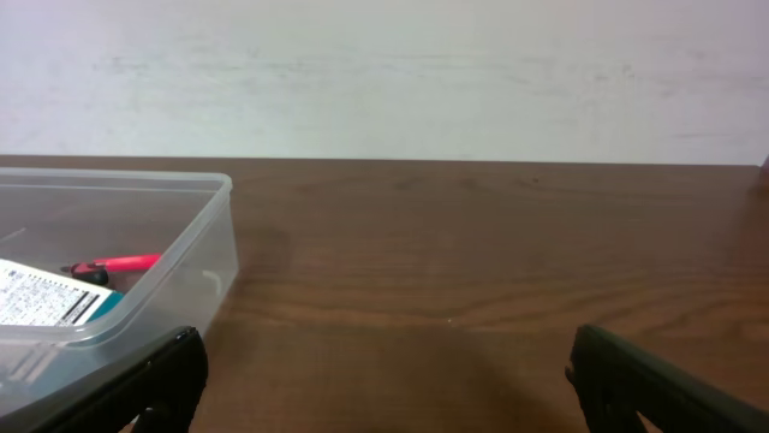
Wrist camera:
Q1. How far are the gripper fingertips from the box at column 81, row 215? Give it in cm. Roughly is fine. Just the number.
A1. 41

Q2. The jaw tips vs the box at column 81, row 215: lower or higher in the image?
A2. lower

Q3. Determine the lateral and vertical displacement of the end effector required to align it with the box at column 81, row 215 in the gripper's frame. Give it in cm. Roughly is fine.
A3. left 29; down 9

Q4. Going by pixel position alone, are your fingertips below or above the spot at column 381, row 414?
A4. above

